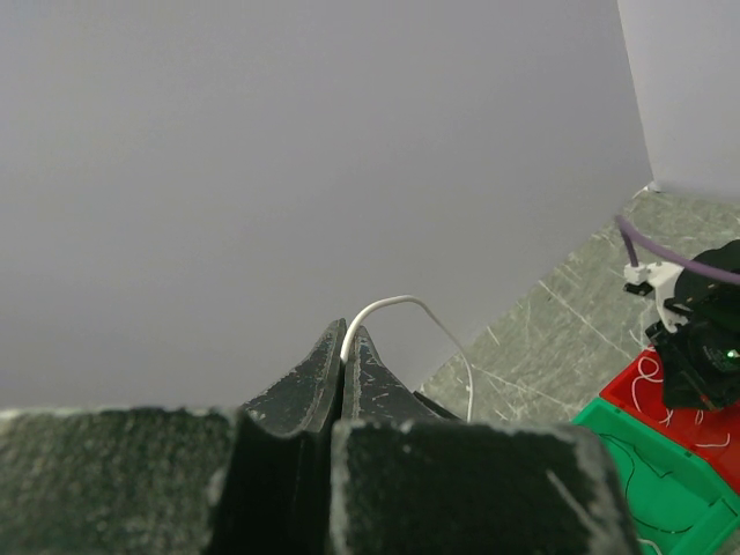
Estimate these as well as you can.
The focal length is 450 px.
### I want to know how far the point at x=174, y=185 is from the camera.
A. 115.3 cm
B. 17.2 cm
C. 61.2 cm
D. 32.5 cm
C. 61.2 cm

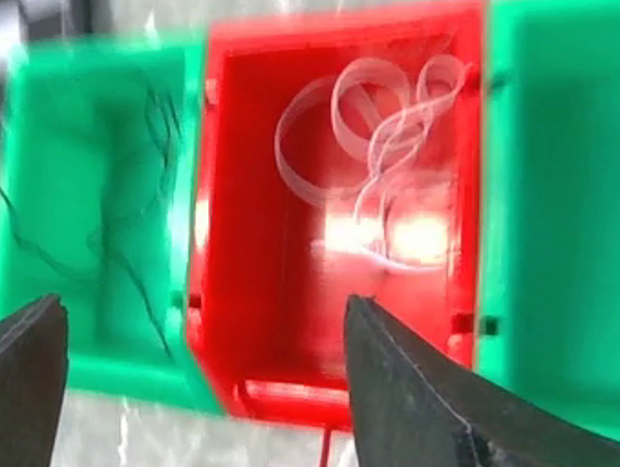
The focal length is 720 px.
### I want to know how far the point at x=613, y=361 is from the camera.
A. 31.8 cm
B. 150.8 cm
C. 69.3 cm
A. 31.8 cm

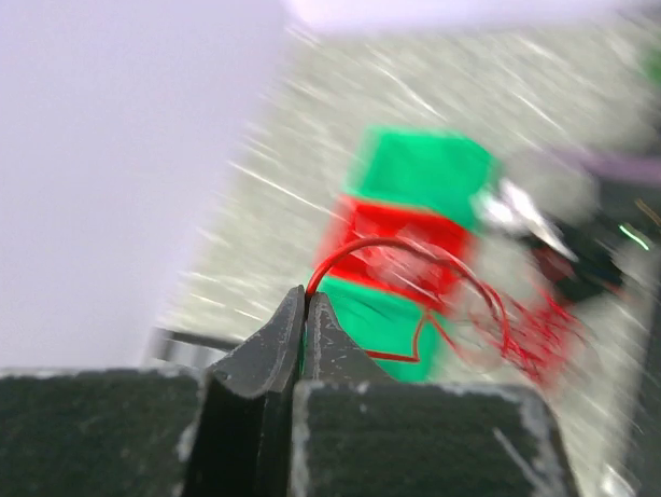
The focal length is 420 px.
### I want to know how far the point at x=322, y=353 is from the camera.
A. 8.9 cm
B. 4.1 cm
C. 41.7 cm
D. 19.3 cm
A. 8.9 cm

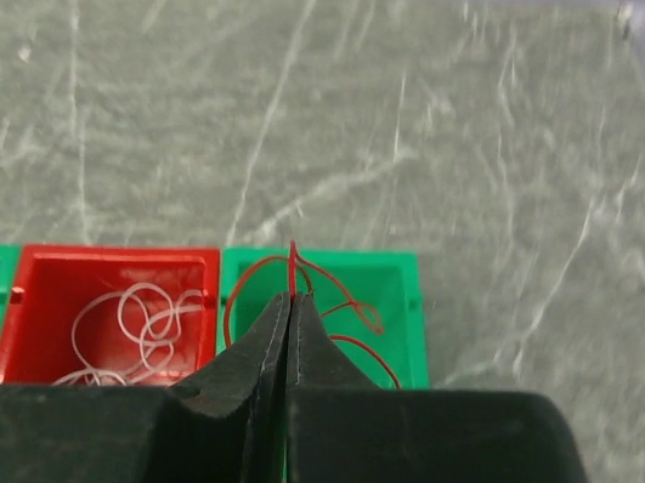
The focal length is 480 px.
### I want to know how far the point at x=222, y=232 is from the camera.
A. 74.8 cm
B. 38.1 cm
B. 38.1 cm

